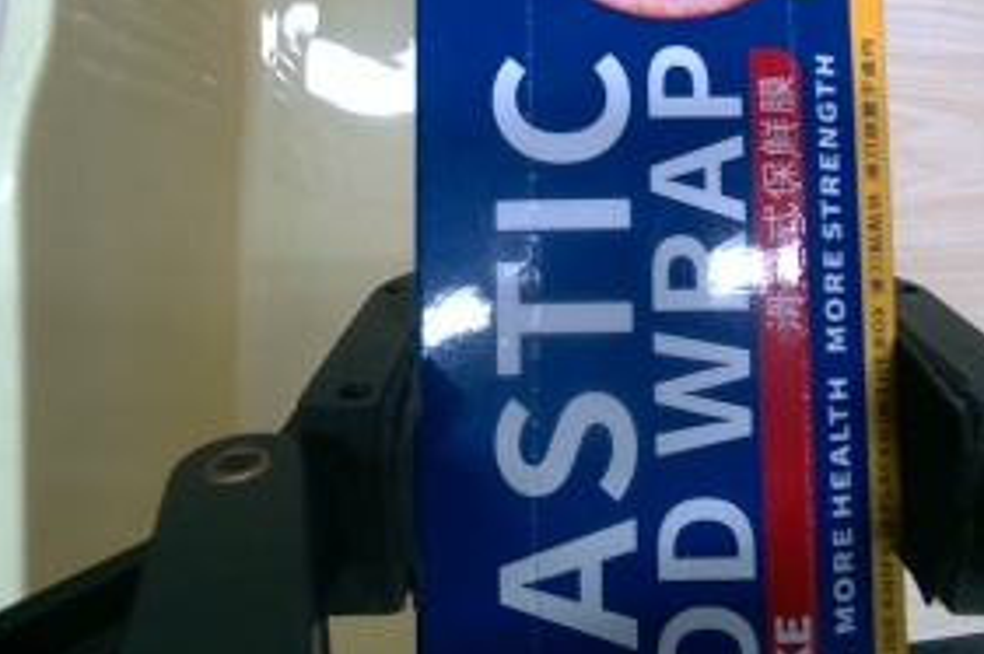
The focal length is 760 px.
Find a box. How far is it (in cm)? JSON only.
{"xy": [656, 477], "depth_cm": 8.0}
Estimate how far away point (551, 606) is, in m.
0.079
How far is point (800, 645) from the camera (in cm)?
7.8
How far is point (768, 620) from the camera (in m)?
0.078
